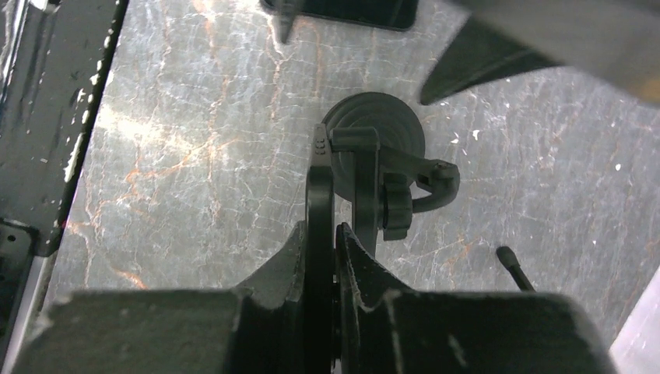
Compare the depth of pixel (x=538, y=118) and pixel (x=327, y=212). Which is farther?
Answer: Pixel (x=538, y=118) is the farther one.
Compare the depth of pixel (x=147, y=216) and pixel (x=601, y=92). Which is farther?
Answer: Pixel (x=601, y=92) is the farther one.
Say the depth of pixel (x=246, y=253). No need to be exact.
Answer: Pixel (x=246, y=253) sits about 35 cm away.
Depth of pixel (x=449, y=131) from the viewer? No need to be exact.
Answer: About 36 cm.
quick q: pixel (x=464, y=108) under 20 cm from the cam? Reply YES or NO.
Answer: NO
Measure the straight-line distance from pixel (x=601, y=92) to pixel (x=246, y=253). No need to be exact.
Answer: Roughly 43 cm in a straight line.
